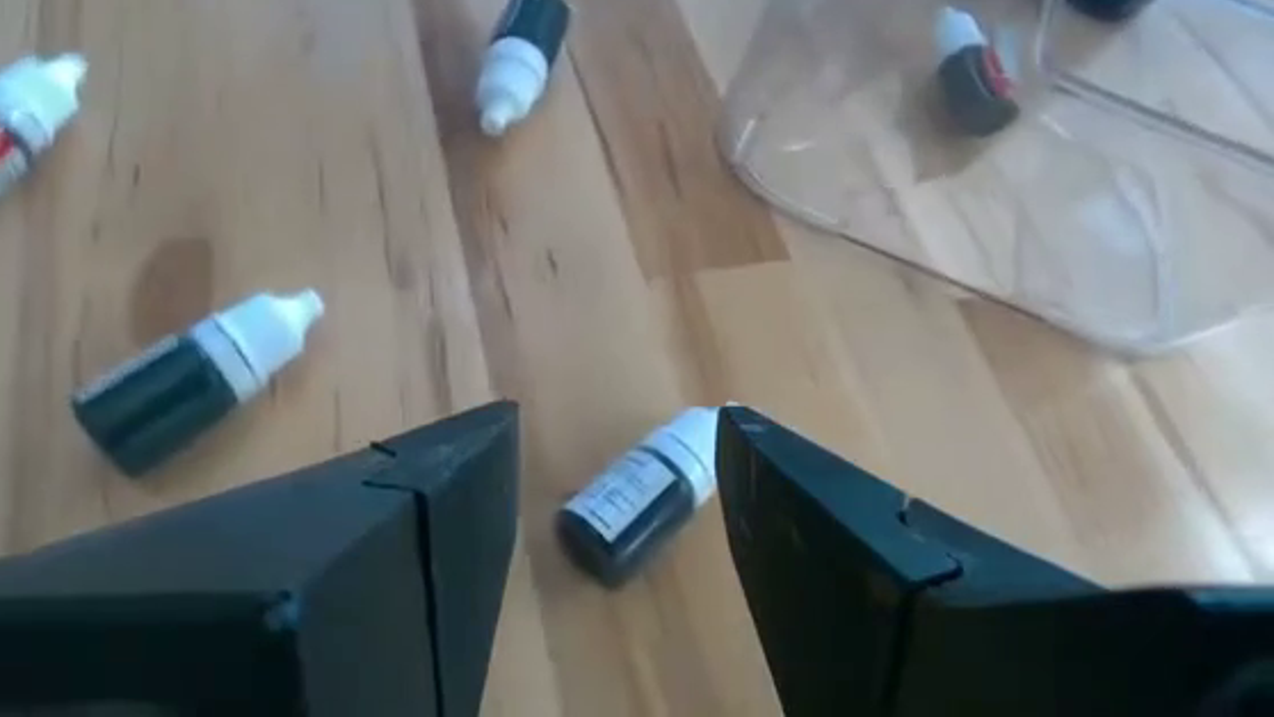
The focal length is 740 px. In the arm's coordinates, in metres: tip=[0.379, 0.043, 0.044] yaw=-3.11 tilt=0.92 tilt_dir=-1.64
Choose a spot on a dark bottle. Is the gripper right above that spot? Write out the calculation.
Dark bottle: pixel (622, 519)
Spot straight below the gripper: (588, 508)
Gap right in the image ≈ 0.006 m
Gap up in the image ≈ -0.002 m
Image right, in the arm's axes = (cos(yaw), sin(yaw)) = (cos(-3.11), sin(-3.11)) = (-1.000, -0.032)
Image up, in the arm's axes = (-sin(yaw), cos(yaw)) = (0.032, -1.000)
Move = gap right · image right + gap up · image up = 0.006 · (-1.000, -0.032) + (-0.002) · (0.032, -1.000) = (-0.006, 0.002) m
Target = tip + move = (0.379, 0.043) + (-0.006, 0.002) = (0.373, 0.045) m
Distance to move = √((-0.006)² + 0.002²) = 0.006 m
Lined up (within 0.02 m)? 0.006 < 0.02, so yes
